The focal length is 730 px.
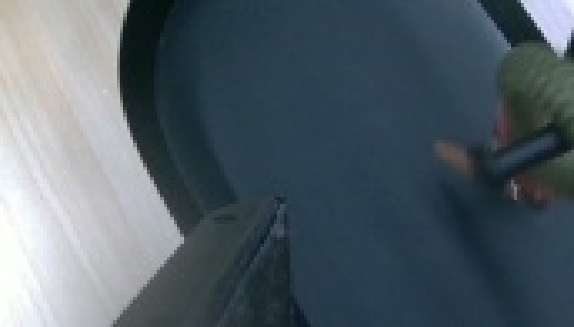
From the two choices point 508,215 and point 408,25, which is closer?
point 508,215

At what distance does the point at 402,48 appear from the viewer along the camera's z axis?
0.302m

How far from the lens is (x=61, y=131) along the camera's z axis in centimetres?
33.5

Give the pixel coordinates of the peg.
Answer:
(528, 151)

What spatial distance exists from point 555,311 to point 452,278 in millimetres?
43

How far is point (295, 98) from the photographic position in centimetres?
31.0

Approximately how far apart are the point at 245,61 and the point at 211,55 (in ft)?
0.049

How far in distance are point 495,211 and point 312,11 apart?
0.377 ft

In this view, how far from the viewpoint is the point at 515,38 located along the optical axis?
285 millimetres

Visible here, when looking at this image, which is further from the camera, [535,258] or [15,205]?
[15,205]

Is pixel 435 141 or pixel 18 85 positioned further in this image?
pixel 18 85

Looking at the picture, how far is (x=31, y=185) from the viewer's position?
1.097 feet

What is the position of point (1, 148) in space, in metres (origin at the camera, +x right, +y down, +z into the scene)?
(-0.118, -0.006, 0.341)

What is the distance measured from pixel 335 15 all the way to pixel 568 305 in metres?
0.154

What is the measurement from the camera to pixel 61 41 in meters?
0.343

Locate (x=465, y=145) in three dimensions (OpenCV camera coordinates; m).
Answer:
(0.072, -0.008, 0.287)

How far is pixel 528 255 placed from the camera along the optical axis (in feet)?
0.894

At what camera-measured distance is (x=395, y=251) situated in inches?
11.33
